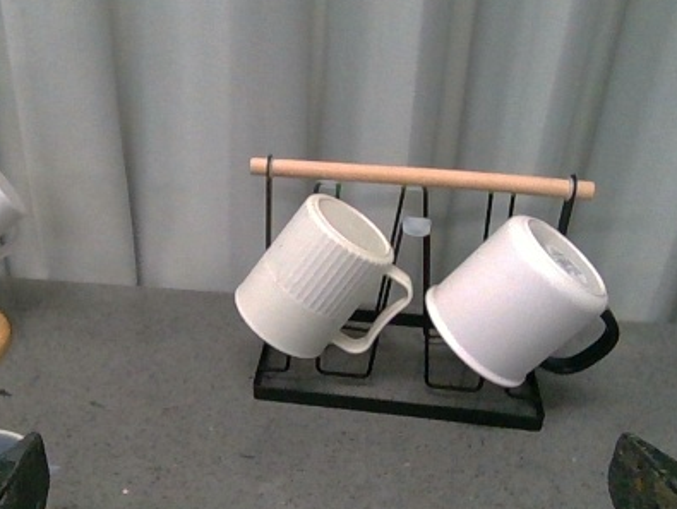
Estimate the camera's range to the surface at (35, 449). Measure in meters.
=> 0.089 m
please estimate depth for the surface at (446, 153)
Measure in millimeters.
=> 648 mm
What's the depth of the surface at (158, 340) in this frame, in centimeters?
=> 60.3 cm
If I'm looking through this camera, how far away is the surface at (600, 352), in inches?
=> 19.9 in
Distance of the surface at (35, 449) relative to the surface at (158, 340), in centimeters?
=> 53.1 cm
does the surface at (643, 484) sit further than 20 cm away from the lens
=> no
